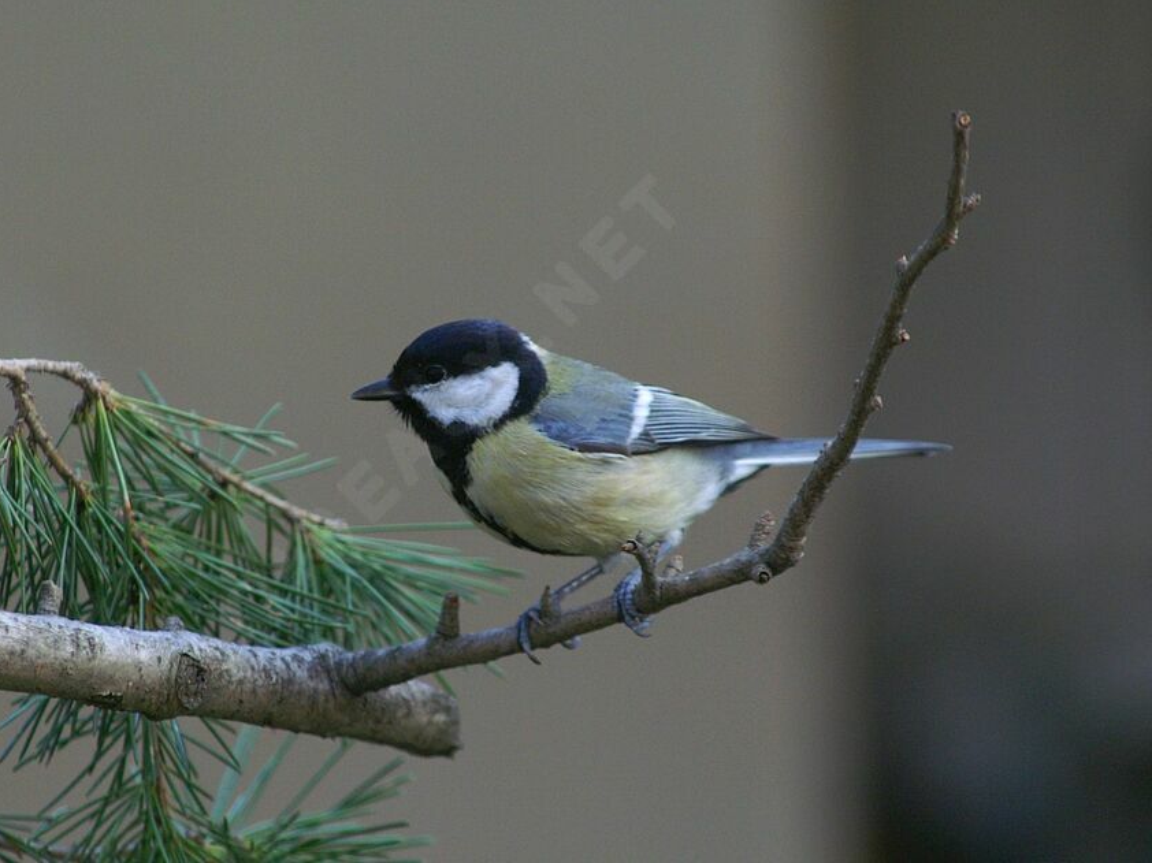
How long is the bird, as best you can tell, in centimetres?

That's around 13.5 centimetres.

